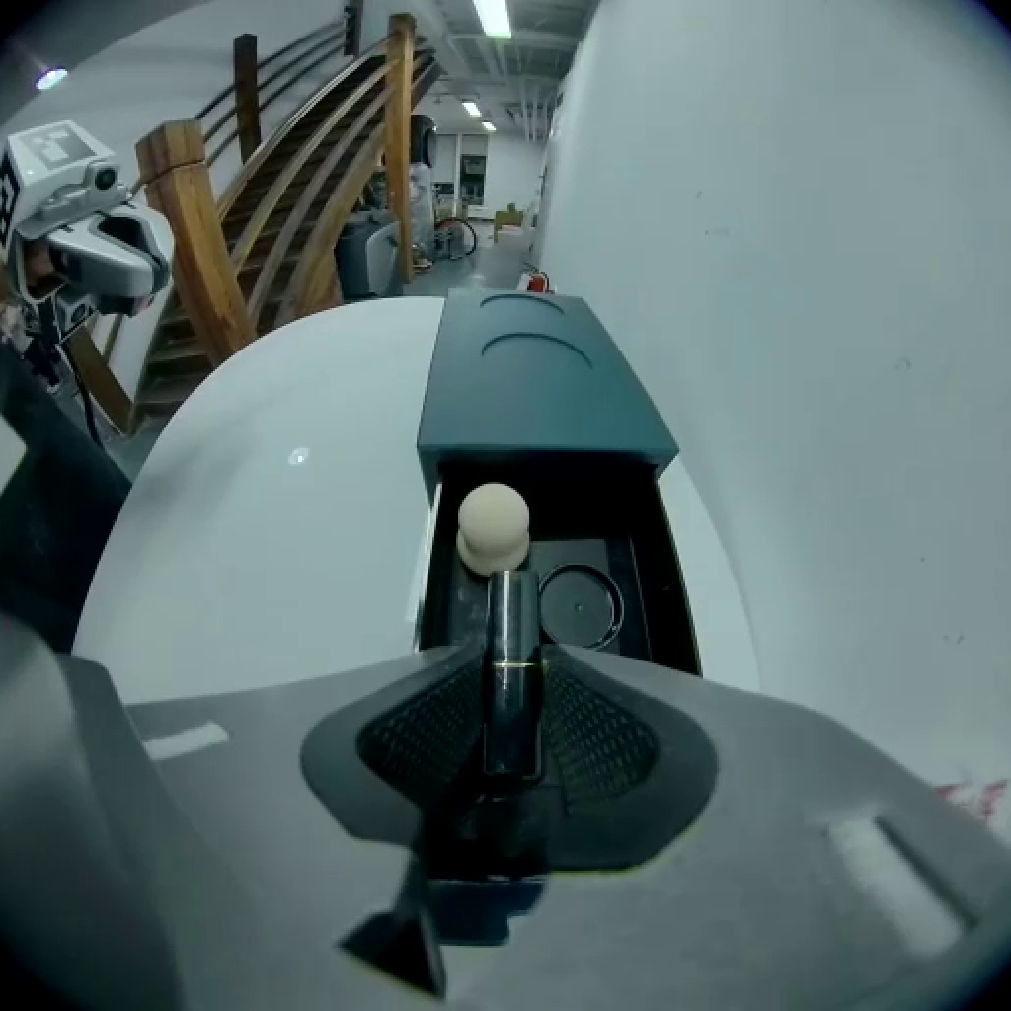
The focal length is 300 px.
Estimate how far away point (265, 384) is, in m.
0.28
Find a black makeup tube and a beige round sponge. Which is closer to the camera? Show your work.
Black makeup tube: at (510, 615), depth ≈ 12.0 cm
Beige round sponge: at (494, 522), depth ≈ 14.1 cm
Compare the depths: 12.0 < 14.1
Closer to the camera: black makeup tube
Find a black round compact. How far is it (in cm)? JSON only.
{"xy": [575, 607], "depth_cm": 16.4}
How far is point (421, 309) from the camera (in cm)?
39.7
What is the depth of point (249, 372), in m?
0.29
